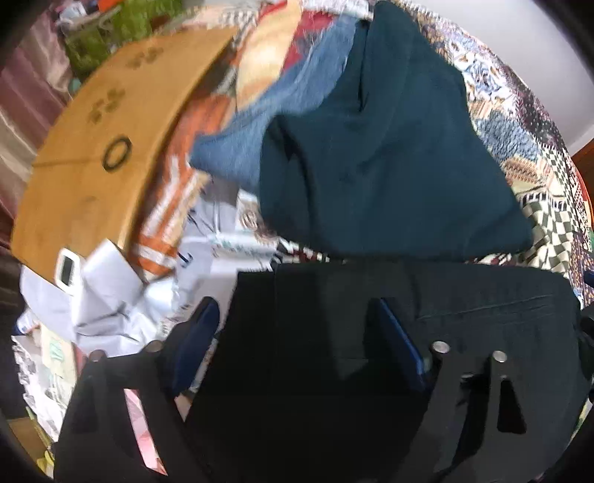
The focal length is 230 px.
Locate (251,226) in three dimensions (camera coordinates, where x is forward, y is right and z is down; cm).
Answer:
(15.3, -3.2, -0.9)

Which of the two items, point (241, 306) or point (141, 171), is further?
point (141, 171)

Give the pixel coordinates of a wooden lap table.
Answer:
[104, 123]

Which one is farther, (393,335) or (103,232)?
(103,232)

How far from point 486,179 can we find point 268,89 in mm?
228

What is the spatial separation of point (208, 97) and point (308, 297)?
1.087 ft

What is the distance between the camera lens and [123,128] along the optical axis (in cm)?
19.7

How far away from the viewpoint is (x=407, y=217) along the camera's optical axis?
146 millimetres

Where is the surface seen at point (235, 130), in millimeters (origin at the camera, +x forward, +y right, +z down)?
(148, -45, -78)

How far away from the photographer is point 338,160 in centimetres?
13.4

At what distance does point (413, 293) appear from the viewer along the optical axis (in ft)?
0.411

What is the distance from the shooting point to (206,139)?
5.78 inches

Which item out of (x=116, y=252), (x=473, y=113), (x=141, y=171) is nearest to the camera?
(x=116, y=252)

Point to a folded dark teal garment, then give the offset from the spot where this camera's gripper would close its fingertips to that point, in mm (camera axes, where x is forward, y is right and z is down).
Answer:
(390, 148), offset (21, 69, -103)

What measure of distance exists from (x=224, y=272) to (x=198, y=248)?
5.7 centimetres

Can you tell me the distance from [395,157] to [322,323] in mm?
126

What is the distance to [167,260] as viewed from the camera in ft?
0.705

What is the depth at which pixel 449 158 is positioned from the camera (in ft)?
0.552

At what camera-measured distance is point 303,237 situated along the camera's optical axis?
0.460ft
